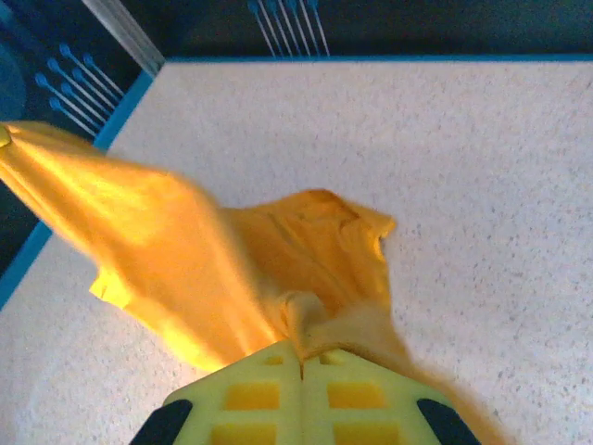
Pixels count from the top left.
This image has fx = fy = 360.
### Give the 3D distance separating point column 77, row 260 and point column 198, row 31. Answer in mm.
Around 468 mm

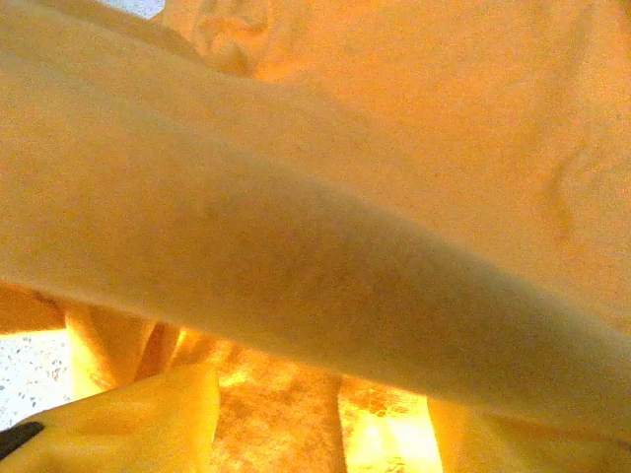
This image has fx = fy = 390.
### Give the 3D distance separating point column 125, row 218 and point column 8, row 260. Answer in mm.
Around 32 mm

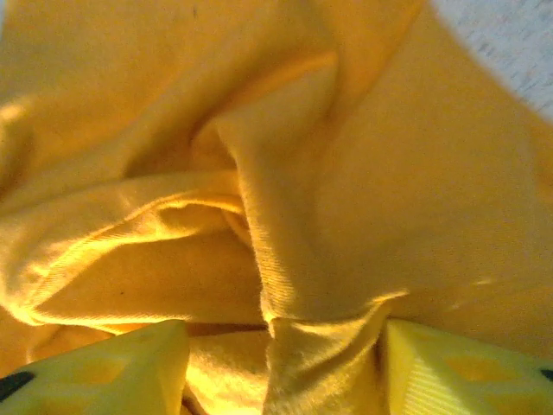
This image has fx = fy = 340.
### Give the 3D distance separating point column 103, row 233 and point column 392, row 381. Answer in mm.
Around 89 mm

